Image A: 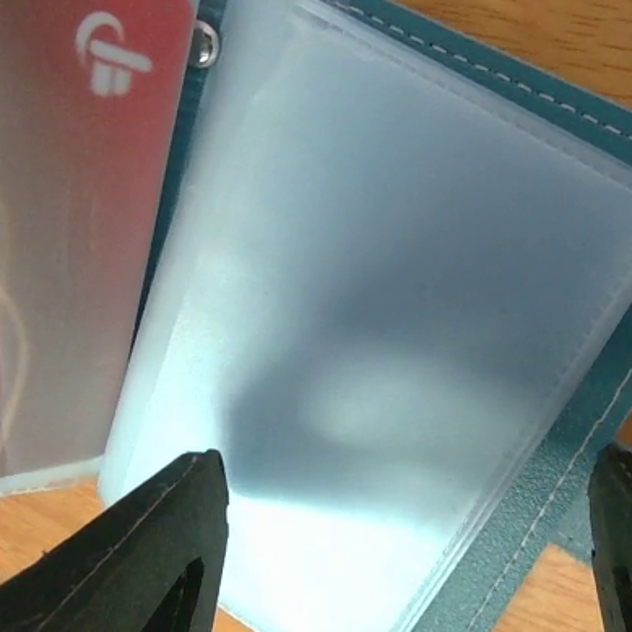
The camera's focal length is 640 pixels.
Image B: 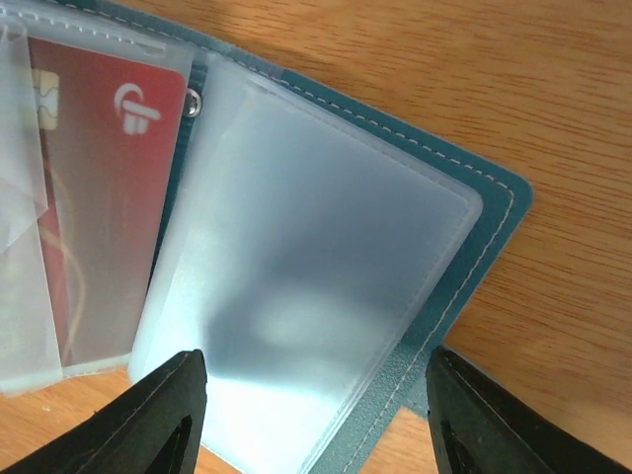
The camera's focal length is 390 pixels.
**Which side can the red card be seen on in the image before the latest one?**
Left

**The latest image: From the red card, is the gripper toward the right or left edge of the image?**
Right

